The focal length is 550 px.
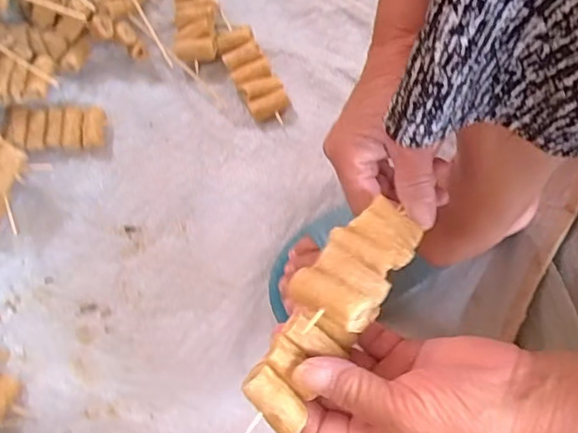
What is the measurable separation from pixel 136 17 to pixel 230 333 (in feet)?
1.041

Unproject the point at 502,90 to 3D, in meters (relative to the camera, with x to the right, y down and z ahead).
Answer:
(0.100, -0.059, 0.256)

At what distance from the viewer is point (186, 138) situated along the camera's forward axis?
1.674 ft

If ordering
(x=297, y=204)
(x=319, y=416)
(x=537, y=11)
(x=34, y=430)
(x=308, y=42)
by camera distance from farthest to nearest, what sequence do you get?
(x=308, y=42) → (x=297, y=204) → (x=34, y=430) → (x=319, y=416) → (x=537, y=11)

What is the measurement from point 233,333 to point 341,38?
0.312m

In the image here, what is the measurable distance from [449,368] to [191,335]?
23.7cm

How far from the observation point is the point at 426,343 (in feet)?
1.051

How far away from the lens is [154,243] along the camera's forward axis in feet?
1.561

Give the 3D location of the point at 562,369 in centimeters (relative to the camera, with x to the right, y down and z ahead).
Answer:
(13.2, 7.3, 26.3)

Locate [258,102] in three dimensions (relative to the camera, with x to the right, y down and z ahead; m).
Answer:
(-0.029, -0.106, 0.505)

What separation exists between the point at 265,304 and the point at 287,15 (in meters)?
0.302

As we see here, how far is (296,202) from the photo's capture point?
48.8cm

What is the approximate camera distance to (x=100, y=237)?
0.476 meters

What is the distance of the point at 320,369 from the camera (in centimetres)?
28.3

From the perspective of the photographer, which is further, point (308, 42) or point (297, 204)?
point (308, 42)

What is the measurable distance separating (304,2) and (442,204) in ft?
0.990

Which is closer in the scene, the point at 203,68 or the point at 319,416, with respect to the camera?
the point at 319,416

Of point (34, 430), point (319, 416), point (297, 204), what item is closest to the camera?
point (319, 416)

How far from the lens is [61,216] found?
482 millimetres

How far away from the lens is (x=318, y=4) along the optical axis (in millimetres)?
559

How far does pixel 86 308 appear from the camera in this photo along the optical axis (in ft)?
1.486

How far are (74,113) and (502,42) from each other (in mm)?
398
